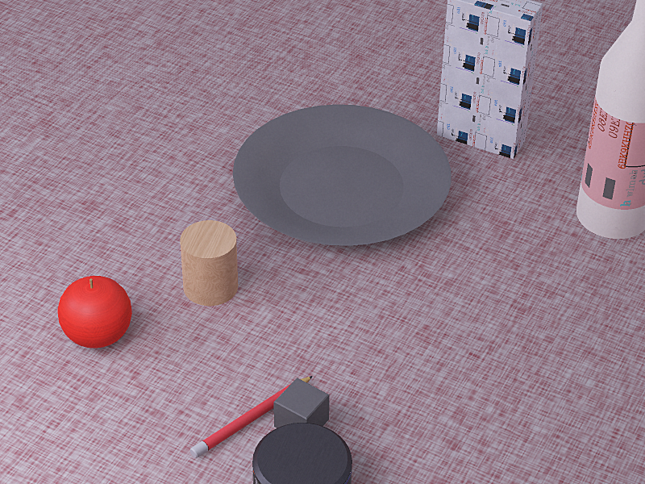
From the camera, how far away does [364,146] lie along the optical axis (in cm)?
166.9

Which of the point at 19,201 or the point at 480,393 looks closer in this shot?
the point at 480,393

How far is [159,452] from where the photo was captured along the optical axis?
4.462 ft

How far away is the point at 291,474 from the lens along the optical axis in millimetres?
1300

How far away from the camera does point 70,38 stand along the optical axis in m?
1.818

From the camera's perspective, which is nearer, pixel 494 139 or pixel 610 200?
pixel 610 200

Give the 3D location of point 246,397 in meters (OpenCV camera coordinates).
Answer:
(-0.070, 0.142, 1.409)

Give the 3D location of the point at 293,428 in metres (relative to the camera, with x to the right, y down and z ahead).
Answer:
(-0.025, 0.162, 1.337)

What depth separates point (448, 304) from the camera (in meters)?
1.501

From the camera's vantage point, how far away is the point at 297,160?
165.1 centimetres

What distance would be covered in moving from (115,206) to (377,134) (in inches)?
11.62

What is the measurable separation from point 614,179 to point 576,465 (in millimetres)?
314

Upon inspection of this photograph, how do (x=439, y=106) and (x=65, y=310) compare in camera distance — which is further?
(x=439, y=106)

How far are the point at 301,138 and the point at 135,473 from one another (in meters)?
0.475

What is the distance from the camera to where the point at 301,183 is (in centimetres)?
162.4

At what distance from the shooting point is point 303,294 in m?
1.508

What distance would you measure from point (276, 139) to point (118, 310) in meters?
0.326
